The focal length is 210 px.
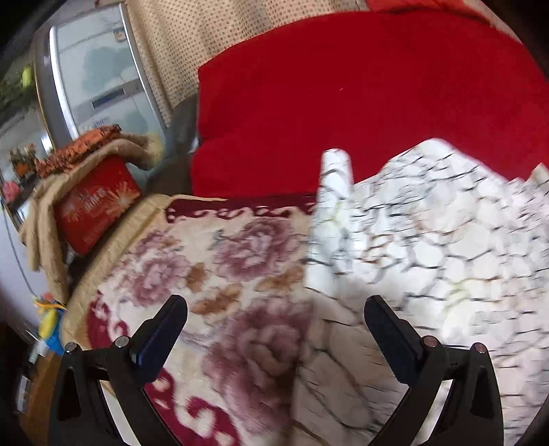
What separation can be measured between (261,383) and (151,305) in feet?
0.71

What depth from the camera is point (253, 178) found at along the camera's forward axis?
0.47 metres

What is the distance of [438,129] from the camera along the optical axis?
26.1cm

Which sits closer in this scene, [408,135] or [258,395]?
[258,395]

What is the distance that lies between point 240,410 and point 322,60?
23.78 inches

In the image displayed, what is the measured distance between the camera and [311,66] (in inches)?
14.24

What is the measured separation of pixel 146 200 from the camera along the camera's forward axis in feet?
1.85

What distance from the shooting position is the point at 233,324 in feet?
0.68

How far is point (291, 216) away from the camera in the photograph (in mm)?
343

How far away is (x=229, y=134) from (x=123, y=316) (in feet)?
1.61

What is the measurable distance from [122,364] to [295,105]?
49.6cm

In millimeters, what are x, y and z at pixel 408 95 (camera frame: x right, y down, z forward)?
(262, -272, 278)

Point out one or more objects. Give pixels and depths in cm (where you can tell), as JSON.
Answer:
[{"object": "red box", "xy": [96, 206], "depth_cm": 43.7}, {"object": "red blanket", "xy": [360, 103], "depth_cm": 33.1}, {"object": "refrigerator", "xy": [96, 75]}]

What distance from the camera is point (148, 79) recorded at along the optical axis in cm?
72.4

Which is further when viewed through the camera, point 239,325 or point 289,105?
point 289,105

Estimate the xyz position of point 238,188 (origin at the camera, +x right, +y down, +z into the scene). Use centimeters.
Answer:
(-8.5, -11.3, 49.3)

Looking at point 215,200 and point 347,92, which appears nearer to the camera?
point 347,92

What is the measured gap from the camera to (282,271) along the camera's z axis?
0.25m
